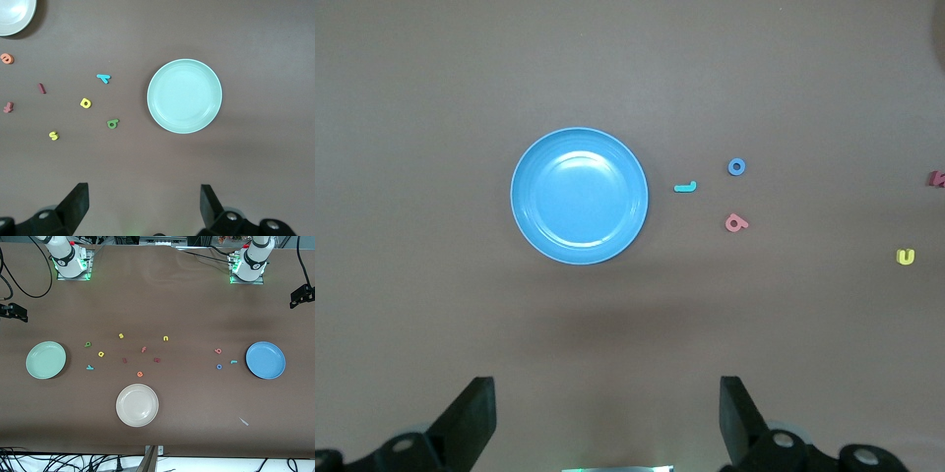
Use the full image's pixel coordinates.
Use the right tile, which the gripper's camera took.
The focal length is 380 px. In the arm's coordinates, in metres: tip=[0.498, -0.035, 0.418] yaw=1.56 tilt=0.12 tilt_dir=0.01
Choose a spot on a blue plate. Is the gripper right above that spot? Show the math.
Blue plate: at (580, 209)
Spot straight below the gripper: (625, 223)
Offset right in the picture ≈ -0.067 m
Offset up in the picture ≈ 0.023 m
Picture right, in the arm's axes = (cos(yaw), sin(yaw)) = (cos(1.56), sin(1.56)) = (0.011, 1.000)
Picture up, in the arm's axes = (-sin(yaw), cos(yaw)) = (-1.000, 0.011)
Move = offset right × picture right + offset up × picture up = -0.067 × (0.011, 1.000) + 0.023 × (-1.000, 0.011) = (-0.024, -0.067) m
Goal = tip + move = (0.498, -0.035) + (-0.024, -0.067) = (0.474, -0.102) m
Length of the move = √((-0.024)² + (-0.067)²) = 0.071 m
Lined up (within 0.02 m)? 0.071 ≥ 0.02, so no
